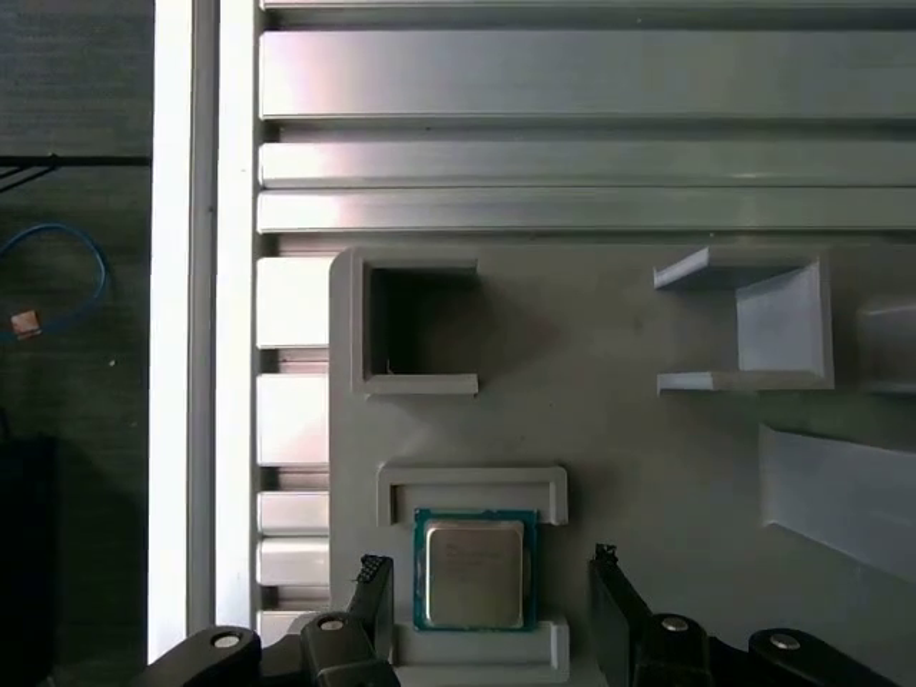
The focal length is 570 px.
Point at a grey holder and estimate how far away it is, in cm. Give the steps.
Pixel: (780, 286)
Endpoints: (742, 247), (745, 389)
Apparent span = sqrt((745 - 742)^2 + (389 - 247)^2) = 142 px
True span ≈ 3.8 cm
Depth = focal length * true span / apparent span = 570 * 3.8 / 142 = 15.3 cm
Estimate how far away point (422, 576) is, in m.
0.17
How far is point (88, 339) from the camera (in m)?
1.05
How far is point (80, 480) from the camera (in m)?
1.03
